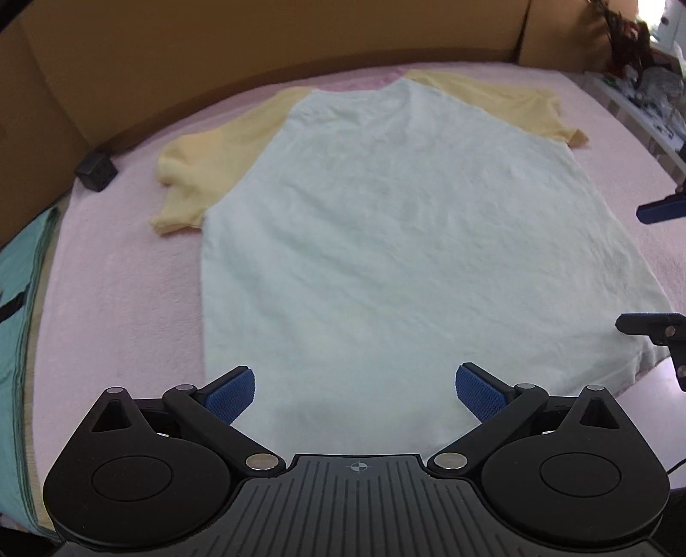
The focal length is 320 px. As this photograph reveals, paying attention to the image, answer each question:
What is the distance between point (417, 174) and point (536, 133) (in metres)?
0.155

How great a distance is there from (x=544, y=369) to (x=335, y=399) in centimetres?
12.7

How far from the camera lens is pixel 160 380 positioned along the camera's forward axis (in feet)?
0.626

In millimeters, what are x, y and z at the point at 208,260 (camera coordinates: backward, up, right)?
(-233, 15, -104)

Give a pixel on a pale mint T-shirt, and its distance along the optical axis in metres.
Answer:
(398,239), 0.220 metres

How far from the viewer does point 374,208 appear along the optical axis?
237mm

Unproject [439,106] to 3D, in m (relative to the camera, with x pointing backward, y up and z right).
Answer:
(-0.300, 0.187, 0.102)

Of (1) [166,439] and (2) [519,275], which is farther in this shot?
(2) [519,275]

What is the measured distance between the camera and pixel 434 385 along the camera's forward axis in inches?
6.61

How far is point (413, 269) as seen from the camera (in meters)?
0.207

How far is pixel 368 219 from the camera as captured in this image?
232 mm

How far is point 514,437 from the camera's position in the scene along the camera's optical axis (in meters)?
0.066

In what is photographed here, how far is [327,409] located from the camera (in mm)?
169

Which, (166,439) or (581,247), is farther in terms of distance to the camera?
(581,247)

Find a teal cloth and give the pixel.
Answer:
(16,300)

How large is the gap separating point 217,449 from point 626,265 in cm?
29.5

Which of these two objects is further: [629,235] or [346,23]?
[346,23]

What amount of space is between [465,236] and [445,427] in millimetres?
130

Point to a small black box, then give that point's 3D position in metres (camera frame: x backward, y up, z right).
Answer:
[96, 171], at (-0.304, 0.140, -0.316)

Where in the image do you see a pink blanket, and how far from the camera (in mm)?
(115, 292), 237 mm

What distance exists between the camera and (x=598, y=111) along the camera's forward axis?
0.308 meters
